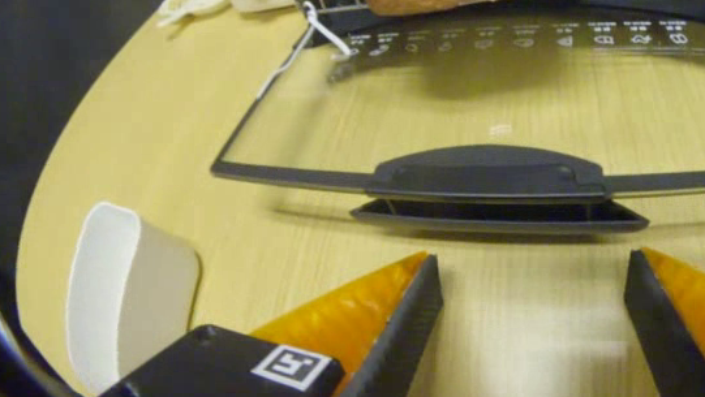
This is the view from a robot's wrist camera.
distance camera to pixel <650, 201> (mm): 144
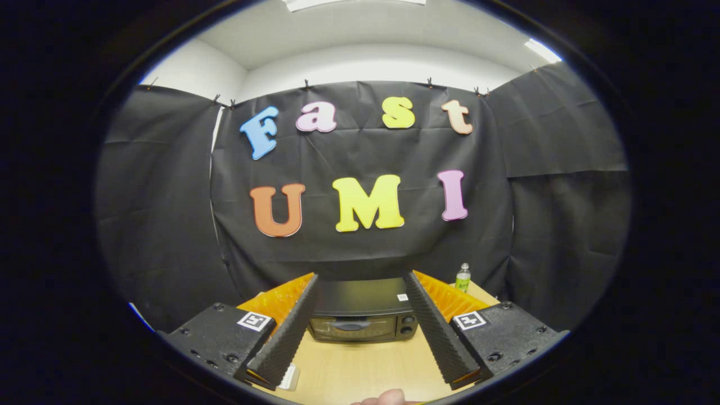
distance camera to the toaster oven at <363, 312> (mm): 420
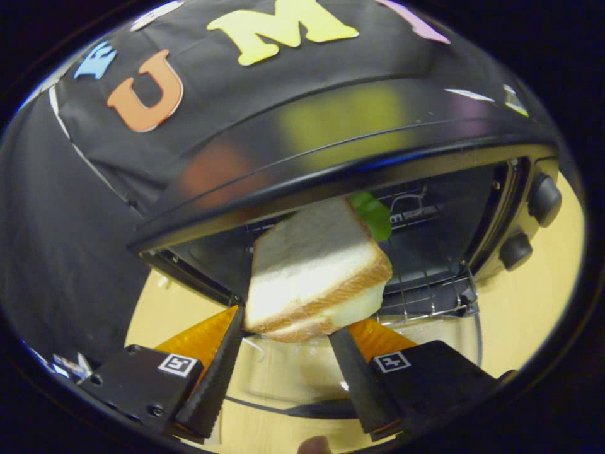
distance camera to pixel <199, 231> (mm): 93
